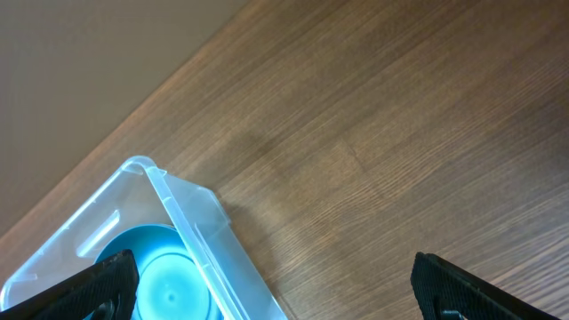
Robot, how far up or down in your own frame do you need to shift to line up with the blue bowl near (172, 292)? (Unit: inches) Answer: 9.7 inches down
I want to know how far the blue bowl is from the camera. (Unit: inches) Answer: approx. 15.0 inches
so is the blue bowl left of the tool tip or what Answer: yes
